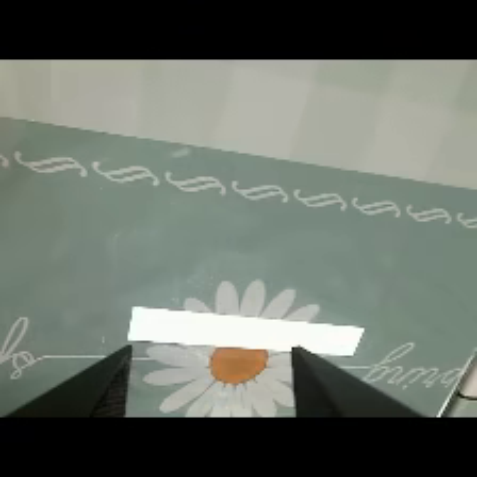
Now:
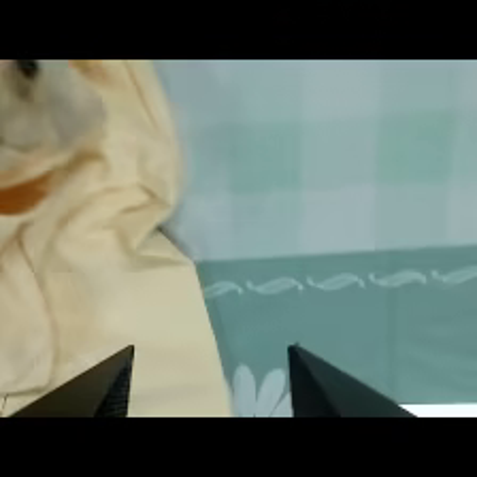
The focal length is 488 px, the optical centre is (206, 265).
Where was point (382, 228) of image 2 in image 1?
[415, 162]
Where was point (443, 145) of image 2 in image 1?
out of view
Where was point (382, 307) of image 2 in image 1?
[387, 239]
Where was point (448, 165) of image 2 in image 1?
out of view
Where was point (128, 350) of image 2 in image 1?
on the gripper
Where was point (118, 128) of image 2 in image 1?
out of view
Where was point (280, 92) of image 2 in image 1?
out of view
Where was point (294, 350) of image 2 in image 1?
on the gripper
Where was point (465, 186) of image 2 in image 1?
out of view
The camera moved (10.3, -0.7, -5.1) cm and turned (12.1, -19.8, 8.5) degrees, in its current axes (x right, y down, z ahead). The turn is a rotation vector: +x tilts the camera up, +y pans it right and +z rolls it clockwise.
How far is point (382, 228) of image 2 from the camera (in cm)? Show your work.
Same point in image 1: (415, 162)
Lens distortion: small
With the camera's turn undone = (415, 162) rotated by (-12.1, 19.8, -8.5) degrees = (632, 205)
Parallax in x = 632 - 382 = 250 px
Pixels from centre = 632 - 206 = 426 px
Depth = (focal length * move right - pixels from centre * move ahead) / parallax = (488 * 10.3 - 426 * (-5.1)) / 250 = (5026.4 - (-2172.6)) / 250 = 7199 / 250 = 28.8 cm
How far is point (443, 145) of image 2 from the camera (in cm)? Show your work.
Same point in image 1: out of view, so can't triangulate
Estimated depth ≈ 27.5 cm
